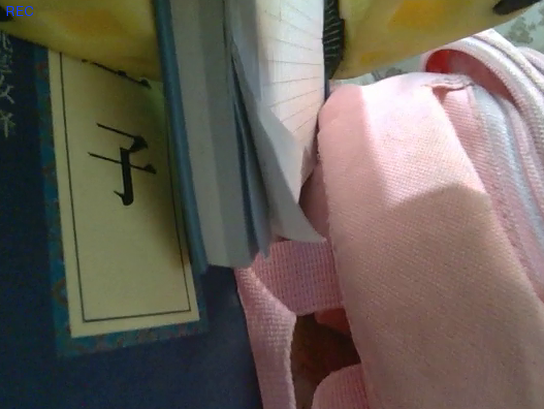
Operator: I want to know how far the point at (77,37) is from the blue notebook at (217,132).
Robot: around 30 mm
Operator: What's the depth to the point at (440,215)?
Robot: around 87 mm
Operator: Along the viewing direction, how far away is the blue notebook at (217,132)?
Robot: around 70 mm
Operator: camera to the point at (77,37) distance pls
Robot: around 70 mm
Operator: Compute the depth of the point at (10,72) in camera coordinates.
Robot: around 65 mm
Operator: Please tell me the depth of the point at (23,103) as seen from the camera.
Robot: around 65 mm
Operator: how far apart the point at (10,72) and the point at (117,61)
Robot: around 19 mm
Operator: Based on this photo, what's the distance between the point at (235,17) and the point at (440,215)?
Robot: around 57 mm
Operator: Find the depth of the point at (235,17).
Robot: around 67 mm
